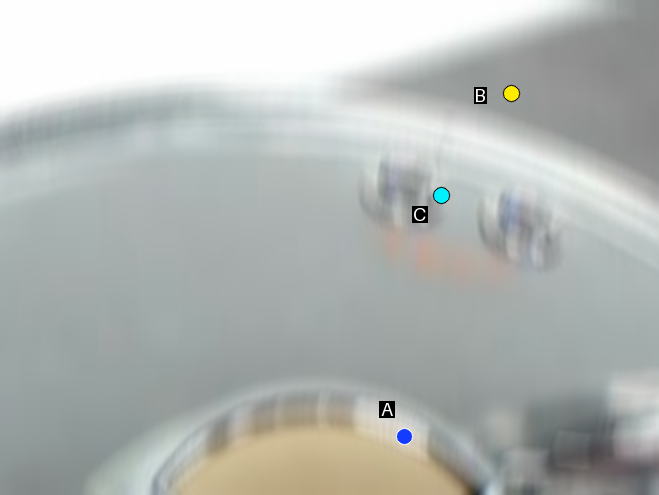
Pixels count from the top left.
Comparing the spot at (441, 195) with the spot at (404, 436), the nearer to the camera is the spot at (404, 436).
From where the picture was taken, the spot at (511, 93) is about 84.0 cm away.
